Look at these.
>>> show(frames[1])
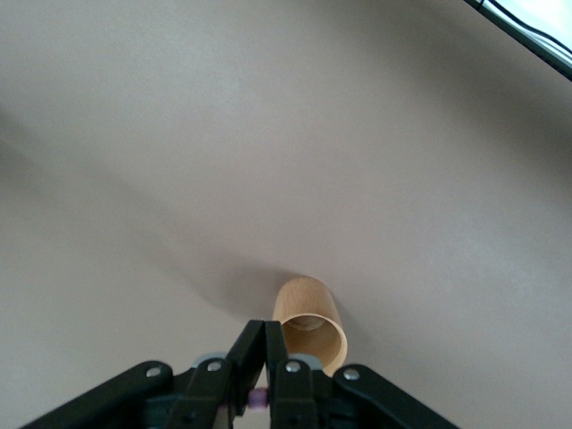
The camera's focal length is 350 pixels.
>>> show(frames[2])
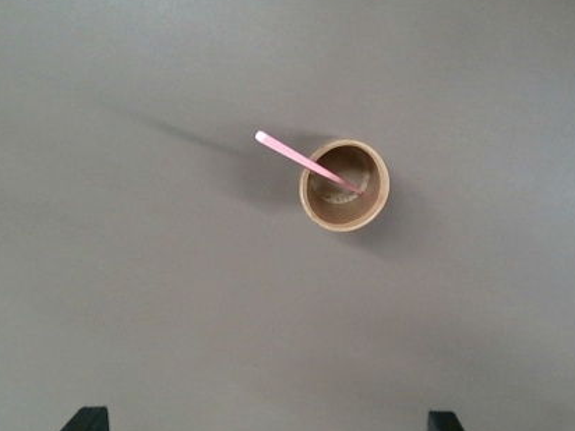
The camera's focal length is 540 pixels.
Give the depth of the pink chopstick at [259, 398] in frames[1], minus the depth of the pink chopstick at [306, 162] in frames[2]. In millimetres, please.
-334 millimeters
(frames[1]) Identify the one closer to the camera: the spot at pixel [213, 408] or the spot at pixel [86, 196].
the spot at pixel [213, 408]
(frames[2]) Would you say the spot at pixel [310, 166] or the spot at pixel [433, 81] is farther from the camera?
the spot at pixel [433, 81]
